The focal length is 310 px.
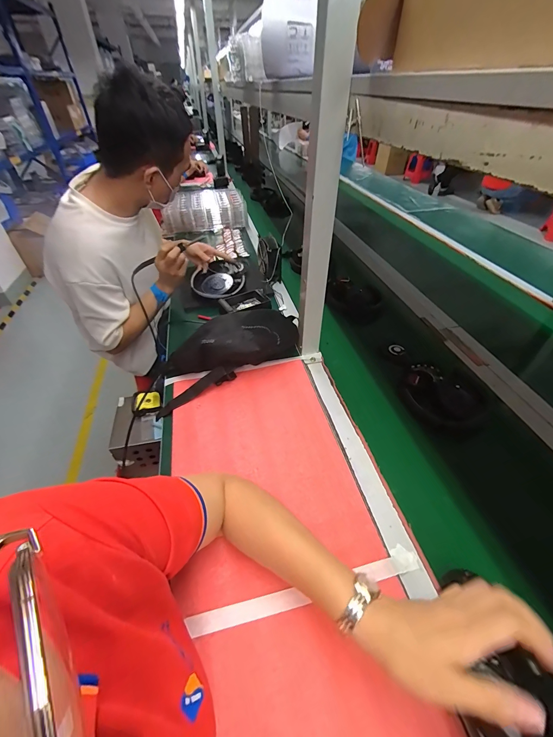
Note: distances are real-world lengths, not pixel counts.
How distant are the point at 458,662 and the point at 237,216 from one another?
1407 mm

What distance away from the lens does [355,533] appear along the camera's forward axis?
1.339 feet

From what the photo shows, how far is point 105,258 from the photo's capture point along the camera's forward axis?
72.2cm

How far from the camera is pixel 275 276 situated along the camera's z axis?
0.93 metres

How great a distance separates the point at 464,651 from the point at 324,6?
64.9 centimetres

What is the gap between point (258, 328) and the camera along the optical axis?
2.092ft

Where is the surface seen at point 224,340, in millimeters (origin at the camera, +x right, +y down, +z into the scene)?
(-100, -55, 587)

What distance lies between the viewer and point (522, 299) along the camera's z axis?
3.116 ft

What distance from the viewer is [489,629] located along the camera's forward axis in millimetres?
241

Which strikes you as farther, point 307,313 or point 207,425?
point 307,313

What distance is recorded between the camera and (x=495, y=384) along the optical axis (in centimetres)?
62.8

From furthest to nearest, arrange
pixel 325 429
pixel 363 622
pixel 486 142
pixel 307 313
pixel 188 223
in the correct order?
pixel 188 223, pixel 307 313, pixel 325 429, pixel 363 622, pixel 486 142

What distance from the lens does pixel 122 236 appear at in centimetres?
77.1

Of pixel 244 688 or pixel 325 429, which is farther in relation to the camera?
pixel 325 429

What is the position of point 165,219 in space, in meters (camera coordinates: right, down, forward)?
(-0.469, -0.632, 1.296)

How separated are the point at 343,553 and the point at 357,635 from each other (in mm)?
129

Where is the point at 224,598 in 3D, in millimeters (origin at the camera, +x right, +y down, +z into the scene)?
(-61, 272, 361)

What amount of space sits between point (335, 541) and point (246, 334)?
395mm

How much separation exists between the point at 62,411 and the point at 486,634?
7.652ft

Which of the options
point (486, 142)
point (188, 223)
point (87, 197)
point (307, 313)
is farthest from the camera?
point (188, 223)

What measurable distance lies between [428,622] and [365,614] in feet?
0.17

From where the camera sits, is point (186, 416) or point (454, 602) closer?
point (454, 602)

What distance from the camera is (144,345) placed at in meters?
0.98
